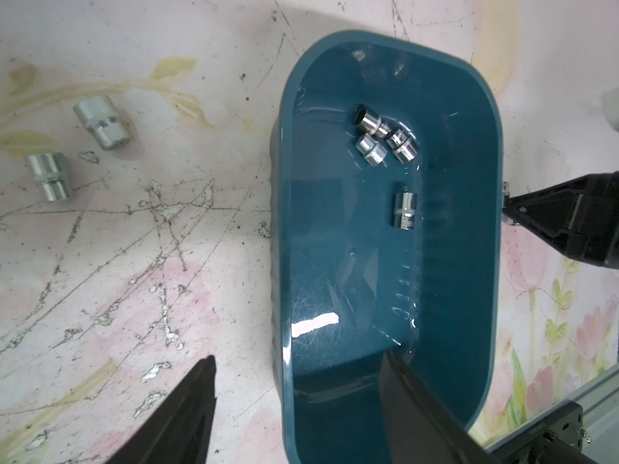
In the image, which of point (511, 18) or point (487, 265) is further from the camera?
point (511, 18)

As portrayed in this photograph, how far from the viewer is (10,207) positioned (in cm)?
13.2

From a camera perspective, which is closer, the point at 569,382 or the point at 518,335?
the point at 518,335

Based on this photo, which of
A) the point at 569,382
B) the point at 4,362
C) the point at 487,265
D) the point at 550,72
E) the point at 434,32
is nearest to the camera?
the point at 4,362

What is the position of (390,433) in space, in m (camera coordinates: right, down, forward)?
(0.027, 0.064, 0.092)

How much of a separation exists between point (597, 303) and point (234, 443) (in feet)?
1.758

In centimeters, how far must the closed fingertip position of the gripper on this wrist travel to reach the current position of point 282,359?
3.8

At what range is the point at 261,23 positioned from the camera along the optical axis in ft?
0.582

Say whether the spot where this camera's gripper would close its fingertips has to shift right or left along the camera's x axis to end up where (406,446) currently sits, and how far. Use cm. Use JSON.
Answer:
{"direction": "right", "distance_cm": 3.3}

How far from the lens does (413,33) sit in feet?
0.762

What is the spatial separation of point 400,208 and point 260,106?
0.136 meters

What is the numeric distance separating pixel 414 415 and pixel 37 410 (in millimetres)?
202

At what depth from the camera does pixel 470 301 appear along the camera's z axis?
0.685ft

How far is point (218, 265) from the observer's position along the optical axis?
7.03 inches

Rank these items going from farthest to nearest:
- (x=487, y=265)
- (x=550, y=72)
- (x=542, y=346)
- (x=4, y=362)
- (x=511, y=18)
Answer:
(x=542, y=346)
(x=550, y=72)
(x=511, y=18)
(x=487, y=265)
(x=4, y=362)

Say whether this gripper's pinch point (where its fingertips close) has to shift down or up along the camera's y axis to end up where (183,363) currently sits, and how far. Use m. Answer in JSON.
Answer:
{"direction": "down", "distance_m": 0.035}

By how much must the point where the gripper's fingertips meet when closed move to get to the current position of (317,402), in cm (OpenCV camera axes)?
(0.9, 7.7, 11.2)

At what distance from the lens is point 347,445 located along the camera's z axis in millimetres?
182

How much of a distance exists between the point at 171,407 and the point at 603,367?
2.080 ft

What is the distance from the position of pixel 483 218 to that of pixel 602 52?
0.389 m

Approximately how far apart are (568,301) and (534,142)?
0.219 metres

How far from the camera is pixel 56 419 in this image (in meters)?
0.148

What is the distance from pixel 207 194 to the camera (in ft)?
0.564

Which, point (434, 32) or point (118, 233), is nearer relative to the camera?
point (118, 233)

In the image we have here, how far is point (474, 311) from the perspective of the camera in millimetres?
206

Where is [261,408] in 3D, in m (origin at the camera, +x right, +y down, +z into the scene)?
(-0.037, 0.126, 0.200)

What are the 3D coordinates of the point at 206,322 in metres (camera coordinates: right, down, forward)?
(-0.071, 0.058, 0.178)
